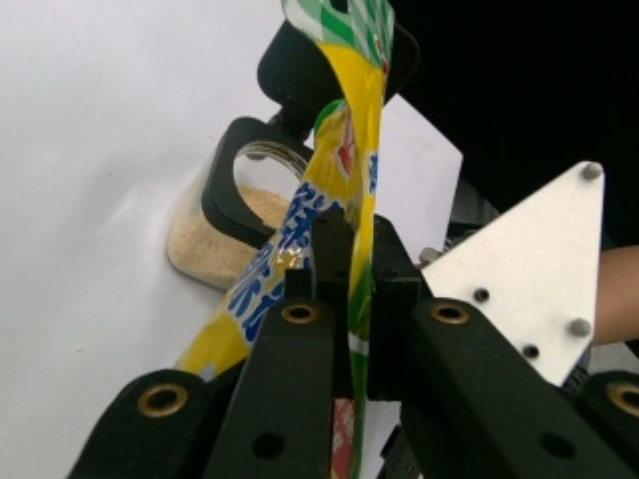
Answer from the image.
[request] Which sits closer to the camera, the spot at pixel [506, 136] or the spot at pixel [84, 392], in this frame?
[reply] spot at pixel [84, 392]
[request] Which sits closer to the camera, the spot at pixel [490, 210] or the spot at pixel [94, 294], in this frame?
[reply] spot at pixel [94, 294]
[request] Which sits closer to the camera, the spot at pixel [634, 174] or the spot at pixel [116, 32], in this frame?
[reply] spot at pixel [116, 32]
